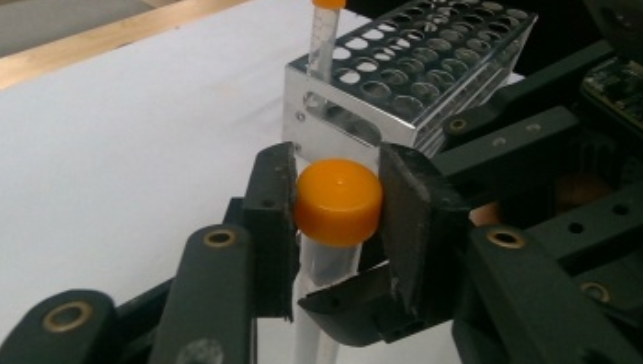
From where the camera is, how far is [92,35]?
46.1 cm

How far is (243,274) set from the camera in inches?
2.45

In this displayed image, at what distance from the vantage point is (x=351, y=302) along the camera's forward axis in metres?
0.105

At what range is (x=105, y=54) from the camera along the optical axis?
0.397 meters

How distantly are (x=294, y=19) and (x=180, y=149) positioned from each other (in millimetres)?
272

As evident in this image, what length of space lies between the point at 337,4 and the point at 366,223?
18.8 centimetres

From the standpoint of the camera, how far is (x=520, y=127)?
0.124 meters

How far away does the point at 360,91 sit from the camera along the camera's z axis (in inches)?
10.20

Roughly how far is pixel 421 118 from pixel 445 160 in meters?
0.124

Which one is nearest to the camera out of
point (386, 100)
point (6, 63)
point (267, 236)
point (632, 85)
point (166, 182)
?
point (267, 236)

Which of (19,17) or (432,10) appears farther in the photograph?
(19,17)

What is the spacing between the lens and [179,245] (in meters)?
0.248

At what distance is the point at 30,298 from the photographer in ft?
0.696

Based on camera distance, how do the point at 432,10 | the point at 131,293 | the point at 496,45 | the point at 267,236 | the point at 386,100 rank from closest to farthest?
1. the point at 267,236
2. the point at 131,293
3. the point at 386,100
4. the point at 496,45
5. the point at 432,10

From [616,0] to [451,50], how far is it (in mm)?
228

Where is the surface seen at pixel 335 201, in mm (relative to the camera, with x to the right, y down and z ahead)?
(3, 4, 94)

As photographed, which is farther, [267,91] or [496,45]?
[267,91]

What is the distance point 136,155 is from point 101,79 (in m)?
0.121

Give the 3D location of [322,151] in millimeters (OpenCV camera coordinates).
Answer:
(0, -23, 298)

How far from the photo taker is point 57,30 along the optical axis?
1.777 metres

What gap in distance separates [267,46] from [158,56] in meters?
0.117

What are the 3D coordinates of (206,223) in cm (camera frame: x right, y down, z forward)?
(-7.7, 2.7, 26.2)

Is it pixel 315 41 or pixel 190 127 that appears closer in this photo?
pixel 315 41
